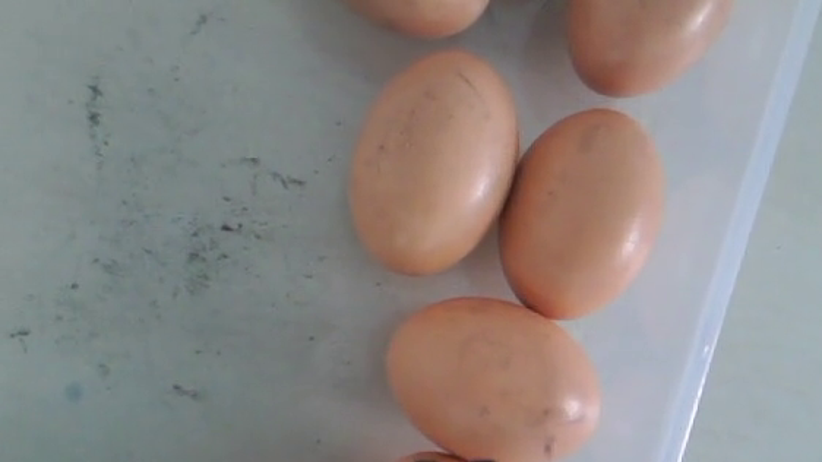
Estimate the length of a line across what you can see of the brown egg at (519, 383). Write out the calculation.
True span ≈ 5.4 cm
Edges: (391, 383), (598, 383)
Span in the image = 598 - 391 = 207 px
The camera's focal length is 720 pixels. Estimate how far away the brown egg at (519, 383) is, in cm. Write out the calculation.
Distance from the camera = focal length × true span / span in the image = 720 × 5.4 / 207 = 18.8 cm
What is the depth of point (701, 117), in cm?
23.1
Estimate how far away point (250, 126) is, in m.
0.201
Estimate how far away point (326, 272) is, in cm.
20.6
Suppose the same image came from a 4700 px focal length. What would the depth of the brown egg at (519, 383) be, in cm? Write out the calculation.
Distance from the camera = focal length × true span / span in the image = 4700 × 5.4 / 207 = 122.6 cm
